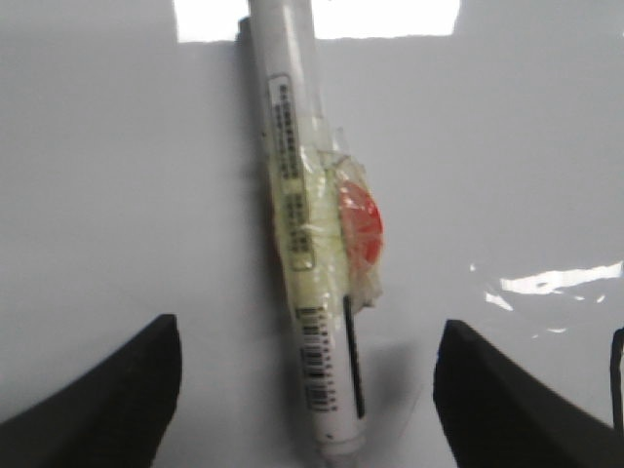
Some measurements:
**Question:** For this image, is point column 281, row 425 less than 6 centimetres away from the camera? (yes/no)
**Answer:** No.

**Question:** farther from camera: the white marker at column 301, row 245 than point column 538, row 152? (yes/no)
**Answer:** No.

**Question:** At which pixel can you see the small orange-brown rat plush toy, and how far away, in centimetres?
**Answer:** I can't find the small orange-brown rat plush toy in this picture.

